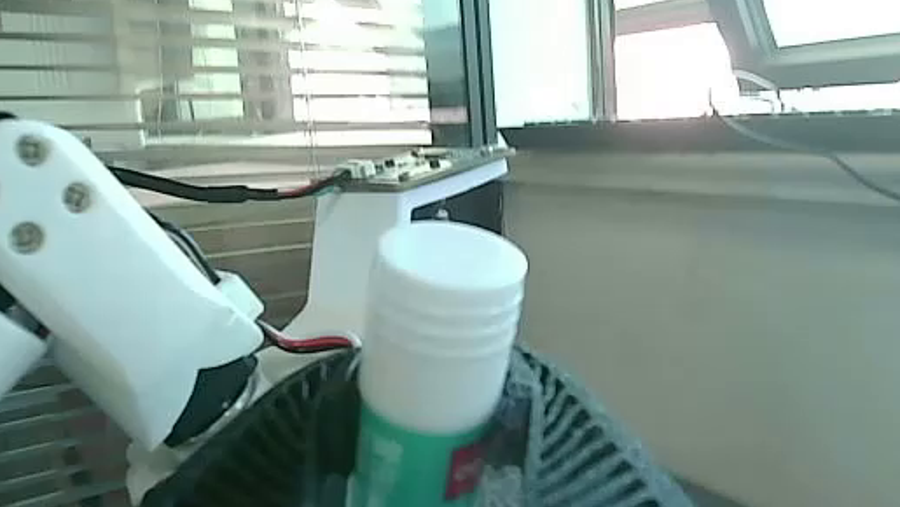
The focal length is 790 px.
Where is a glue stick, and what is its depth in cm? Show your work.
Pixel: (420, 357)
Edge pixels: (360, 423), (483, 437)
Span in the image = √((483 - 360)² + (437 - 423)²) = 124 px
True span ≈ 1.7 cm
Depth = focal length × true span / span in the image = 790 × 1.7 / 124 = 10.8 cm
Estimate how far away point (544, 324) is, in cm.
76.0
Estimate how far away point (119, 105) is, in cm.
63.5
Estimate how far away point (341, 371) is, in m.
0.118
